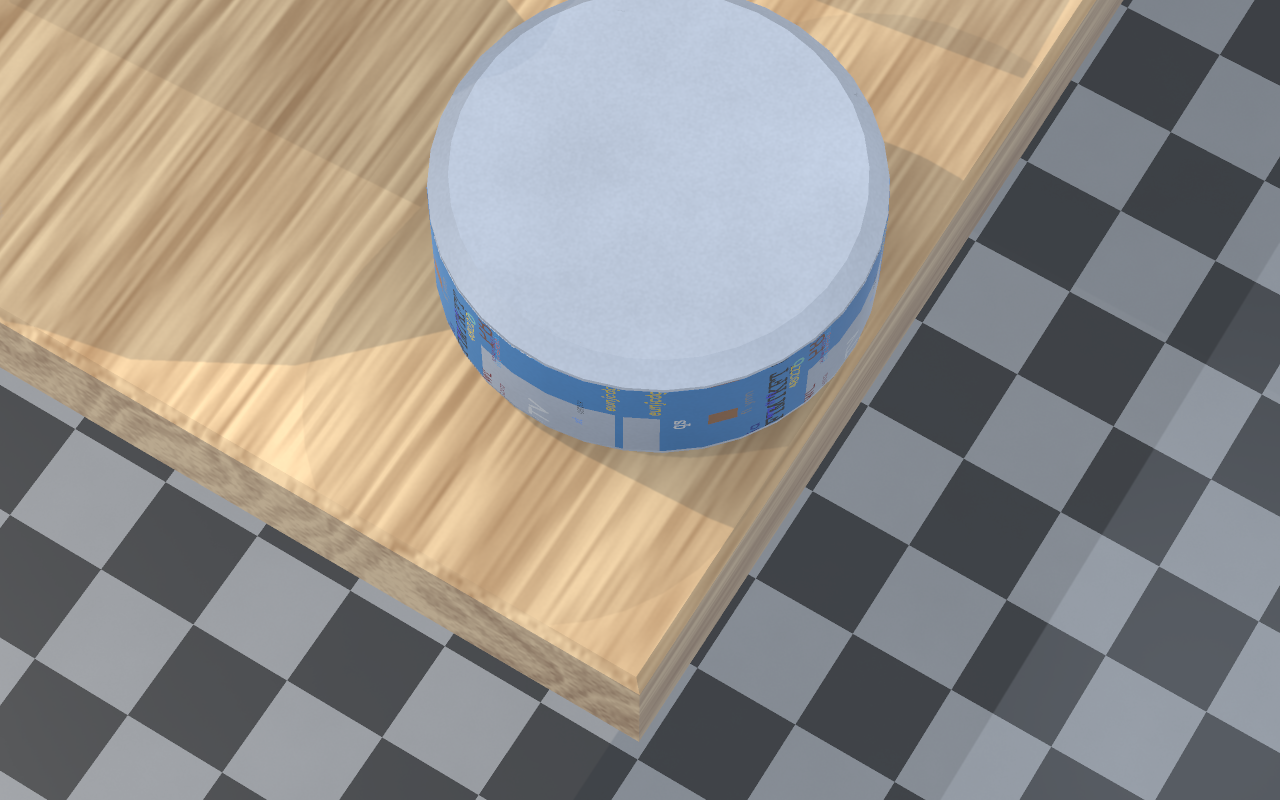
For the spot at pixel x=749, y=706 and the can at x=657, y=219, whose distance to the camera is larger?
the spot at pixel x=749, y=706

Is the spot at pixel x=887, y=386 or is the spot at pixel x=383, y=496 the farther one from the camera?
the spot at pixel x=887, y=386

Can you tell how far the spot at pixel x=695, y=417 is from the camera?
0.63 m

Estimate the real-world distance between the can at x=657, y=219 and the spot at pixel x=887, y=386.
0.81 m

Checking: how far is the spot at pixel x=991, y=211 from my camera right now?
1.47 m

